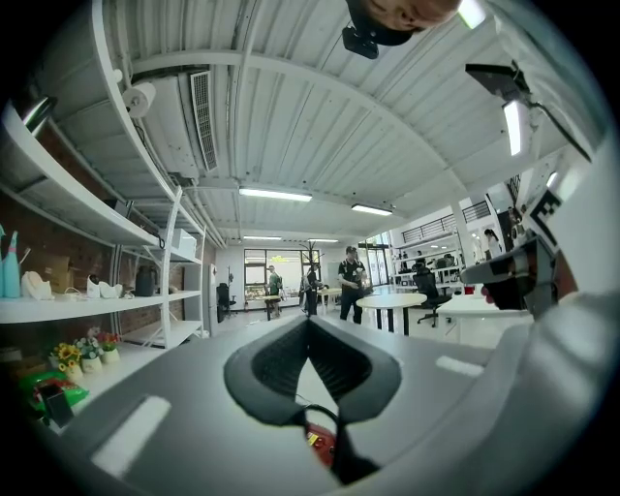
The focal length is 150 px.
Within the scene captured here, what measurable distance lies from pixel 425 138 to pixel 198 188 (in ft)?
11.707

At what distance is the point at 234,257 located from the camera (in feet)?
15.764

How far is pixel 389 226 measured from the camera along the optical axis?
15.086ft

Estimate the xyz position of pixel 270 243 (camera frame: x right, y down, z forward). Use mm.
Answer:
(-1344, -83, 5154)

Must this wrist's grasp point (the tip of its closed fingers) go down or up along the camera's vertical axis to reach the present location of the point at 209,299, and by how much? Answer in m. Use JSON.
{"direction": "down", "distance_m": 0.928}

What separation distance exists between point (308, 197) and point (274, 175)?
2.229 feet

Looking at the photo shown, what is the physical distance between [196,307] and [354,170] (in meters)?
3.658

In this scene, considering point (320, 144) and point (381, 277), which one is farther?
point (381, 277)

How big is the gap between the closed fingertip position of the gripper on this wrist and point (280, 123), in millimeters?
1976

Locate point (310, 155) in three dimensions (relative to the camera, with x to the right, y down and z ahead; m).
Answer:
(0.034, -1.316, 1.924)

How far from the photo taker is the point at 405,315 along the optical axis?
1700 mm

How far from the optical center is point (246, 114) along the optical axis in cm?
120.5

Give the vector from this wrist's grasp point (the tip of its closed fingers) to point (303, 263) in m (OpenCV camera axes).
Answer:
(-0.172, 0.610, 5.207)

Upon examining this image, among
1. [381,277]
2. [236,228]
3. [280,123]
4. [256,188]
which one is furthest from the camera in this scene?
[381,277]

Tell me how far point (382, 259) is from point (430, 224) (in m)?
4.051

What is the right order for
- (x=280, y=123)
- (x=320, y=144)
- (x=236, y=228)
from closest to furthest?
(x=280, y=123)
(x=320, y=144)
(x=236, y=228)

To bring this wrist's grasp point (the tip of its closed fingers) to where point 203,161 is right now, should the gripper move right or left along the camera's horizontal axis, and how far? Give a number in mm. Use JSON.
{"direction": "left", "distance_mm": 1273}

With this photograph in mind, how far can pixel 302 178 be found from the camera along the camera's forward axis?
95.17 inches

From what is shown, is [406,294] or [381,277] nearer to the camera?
[406,294]

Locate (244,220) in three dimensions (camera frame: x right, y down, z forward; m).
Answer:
(-1.773, -0.715, 3.861)

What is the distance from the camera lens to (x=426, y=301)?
2190 millimetres

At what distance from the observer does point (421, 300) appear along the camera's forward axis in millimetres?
1396

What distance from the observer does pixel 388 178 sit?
2453 mm

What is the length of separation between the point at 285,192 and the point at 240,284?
12.638ft

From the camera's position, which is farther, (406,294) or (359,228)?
(359,228)

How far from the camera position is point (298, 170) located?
7.289 ft

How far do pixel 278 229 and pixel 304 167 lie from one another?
2.384 metres
